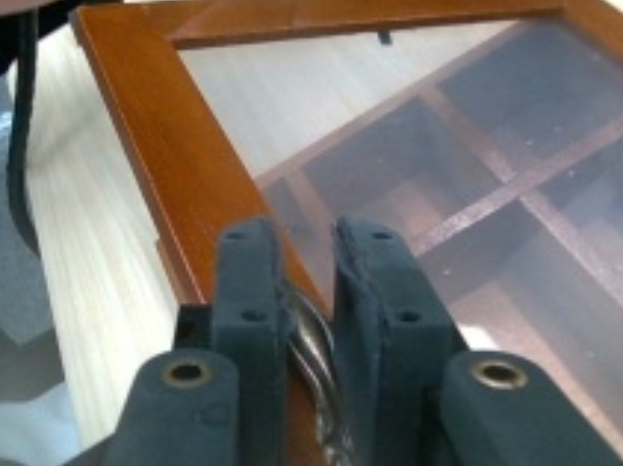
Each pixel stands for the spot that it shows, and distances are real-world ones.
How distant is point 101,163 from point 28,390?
217 millimetres

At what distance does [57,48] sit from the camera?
0.462 m

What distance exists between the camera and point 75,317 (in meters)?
0.326

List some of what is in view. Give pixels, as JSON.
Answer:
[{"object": "small metal handle", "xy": [317, 352]}]

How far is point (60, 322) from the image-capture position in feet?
1.065

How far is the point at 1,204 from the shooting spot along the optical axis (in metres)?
1.640

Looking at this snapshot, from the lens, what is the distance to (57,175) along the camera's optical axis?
0.388 meters

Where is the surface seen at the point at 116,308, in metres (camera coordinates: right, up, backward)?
(-0.100, -0.039, -0.321)

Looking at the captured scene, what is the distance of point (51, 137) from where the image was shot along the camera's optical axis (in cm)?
40.9

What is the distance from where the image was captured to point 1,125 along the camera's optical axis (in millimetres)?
1823

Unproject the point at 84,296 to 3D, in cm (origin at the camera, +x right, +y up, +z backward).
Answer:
(-12.1, -3.4, -33.1)

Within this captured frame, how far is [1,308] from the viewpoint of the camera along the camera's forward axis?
4.758 feet

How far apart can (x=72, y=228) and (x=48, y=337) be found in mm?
197
